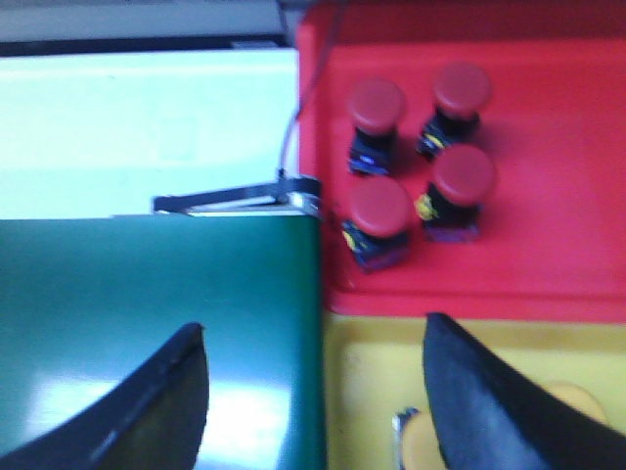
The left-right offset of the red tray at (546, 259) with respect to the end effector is 162 millimeters to the right.
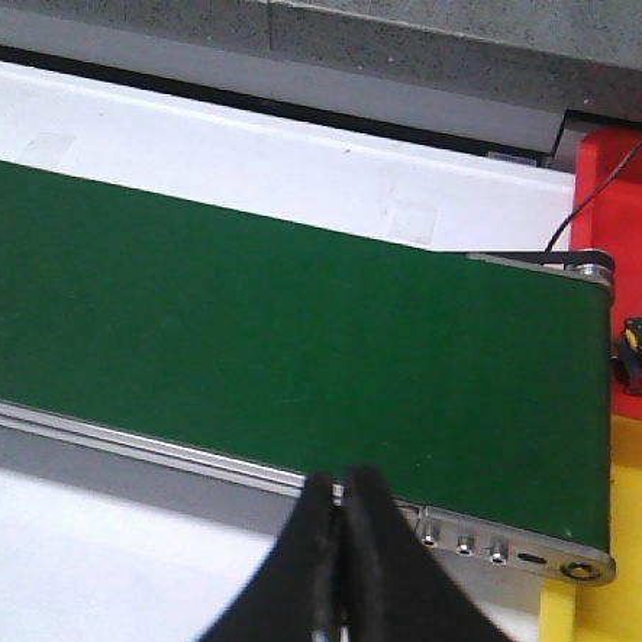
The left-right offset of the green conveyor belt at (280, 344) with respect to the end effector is 32 millimeters to the left.
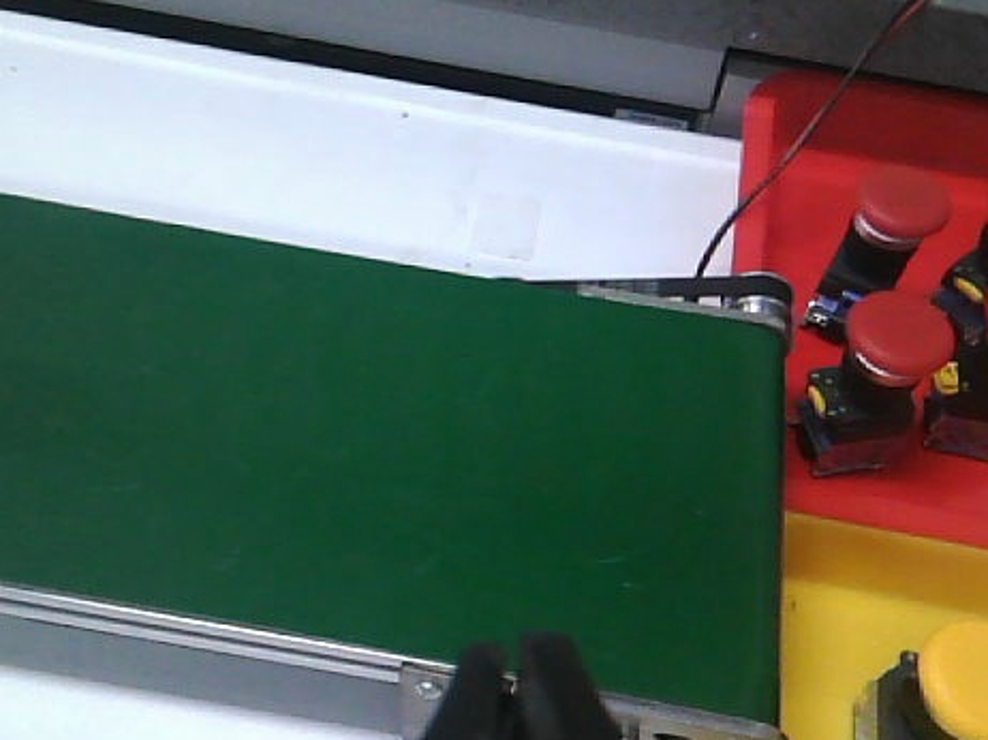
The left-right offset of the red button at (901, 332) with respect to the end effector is 133 millimeters to the right.
